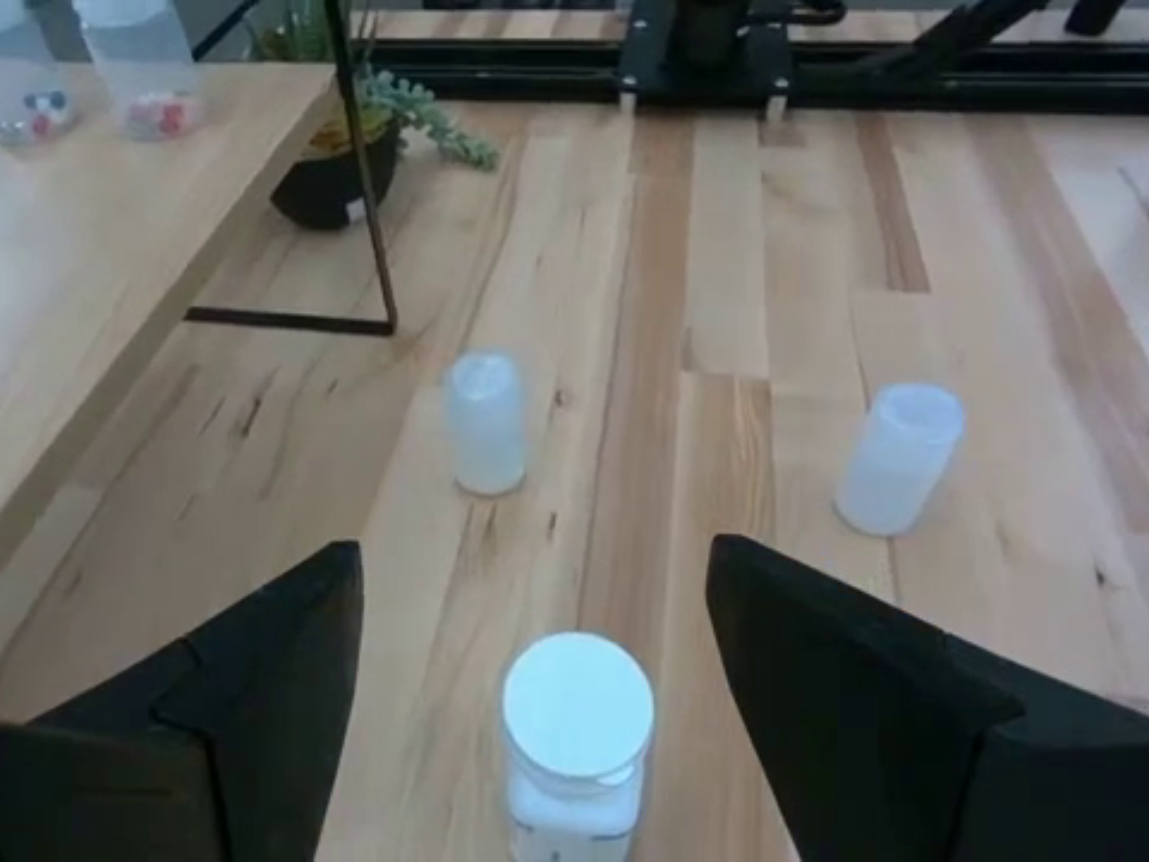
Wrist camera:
How much jaw opening does the round cap at pixel [575, 686] require?
Options: 0.4cm | 0.9cm | 1.9cm | 3.8cm
3.8cm
Give the true size of the chunky white bottle at pixel [915, 422] along its longest axis.
Options: 3.8cm | 1.2cm | 2.1cm | 6.7cm
6.7cm
Please compare the round cap at pixel [575, 686] and the chunky white bottle at pixel [915, 422] and say which is nearer to the camera.
Options: the chunky white bottle | the round cap
the round cap
